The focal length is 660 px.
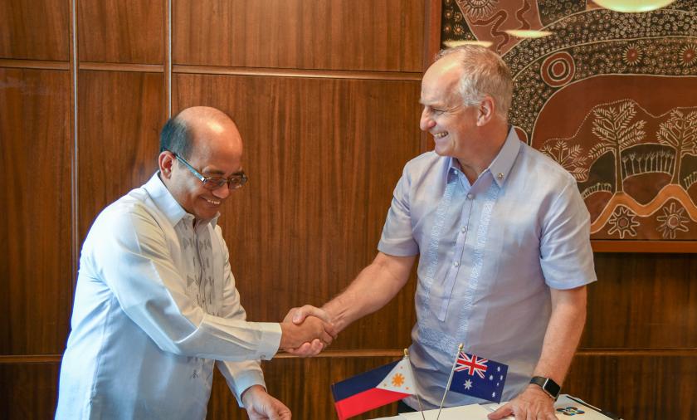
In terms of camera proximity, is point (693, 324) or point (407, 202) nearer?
point (407, 202)

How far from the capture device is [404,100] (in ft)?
9.78

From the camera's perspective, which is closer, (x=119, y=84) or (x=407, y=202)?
(x=407, y=202)

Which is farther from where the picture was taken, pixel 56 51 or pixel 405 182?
pixel 56 51

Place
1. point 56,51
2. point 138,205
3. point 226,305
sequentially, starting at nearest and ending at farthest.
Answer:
point 138,205 < point 226,305 < point 56,51

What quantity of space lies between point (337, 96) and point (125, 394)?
5.47ft

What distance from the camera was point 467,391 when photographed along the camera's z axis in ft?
5.69

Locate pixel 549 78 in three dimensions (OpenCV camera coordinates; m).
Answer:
(0.90, -0.59, 2.98)

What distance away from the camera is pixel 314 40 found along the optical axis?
9.56ft

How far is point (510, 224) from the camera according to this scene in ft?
6.19

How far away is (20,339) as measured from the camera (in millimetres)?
2908

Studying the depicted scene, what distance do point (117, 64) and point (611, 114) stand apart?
7.24 feet

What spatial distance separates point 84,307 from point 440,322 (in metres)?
1.00

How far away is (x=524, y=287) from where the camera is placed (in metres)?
1.92

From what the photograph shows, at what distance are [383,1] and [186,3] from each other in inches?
33.7

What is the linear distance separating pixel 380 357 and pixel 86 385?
1598 mm

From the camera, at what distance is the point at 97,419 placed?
5.68 ft

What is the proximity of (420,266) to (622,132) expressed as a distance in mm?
1502

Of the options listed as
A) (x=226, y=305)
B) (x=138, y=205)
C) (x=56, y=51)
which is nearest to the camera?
(x=138, y=205)

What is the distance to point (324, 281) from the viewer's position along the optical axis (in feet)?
9.95

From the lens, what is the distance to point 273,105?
2.93m

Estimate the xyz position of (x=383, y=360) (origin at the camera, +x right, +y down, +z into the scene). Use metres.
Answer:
(0.16, 0.70, 3.07)

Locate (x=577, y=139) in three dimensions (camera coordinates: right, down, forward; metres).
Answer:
(1.04, -0.32, 3.02)
